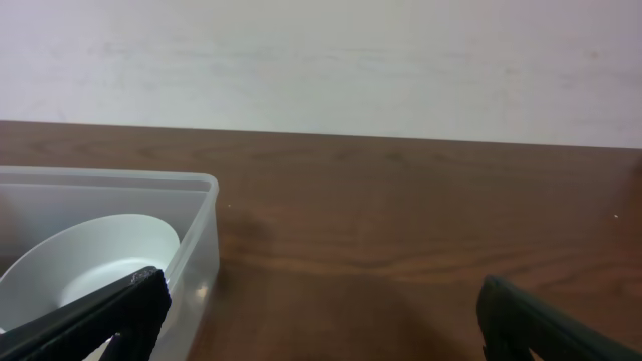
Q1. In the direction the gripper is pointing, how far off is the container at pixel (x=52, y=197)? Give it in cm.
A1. 19.3 cm in the pointing direction.

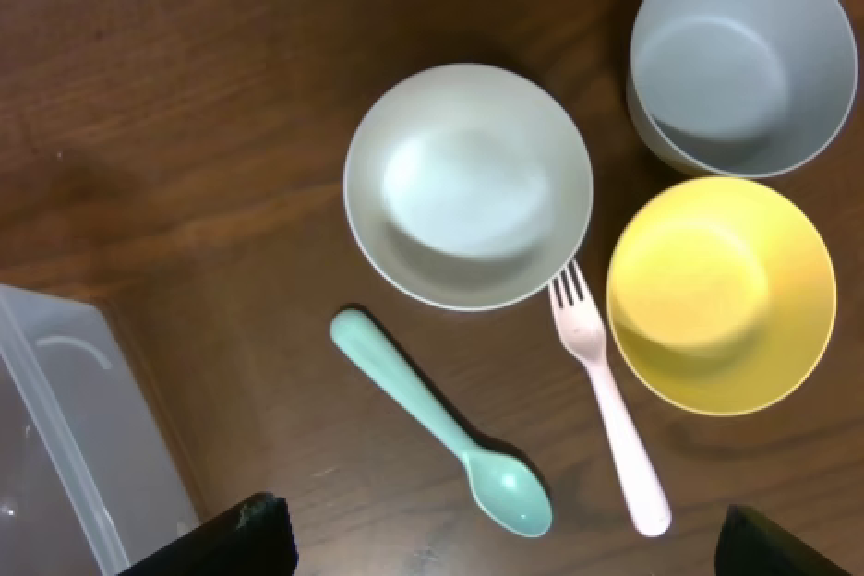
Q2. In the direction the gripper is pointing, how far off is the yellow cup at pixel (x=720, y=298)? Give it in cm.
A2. 24.5 cm in the pointing direction.

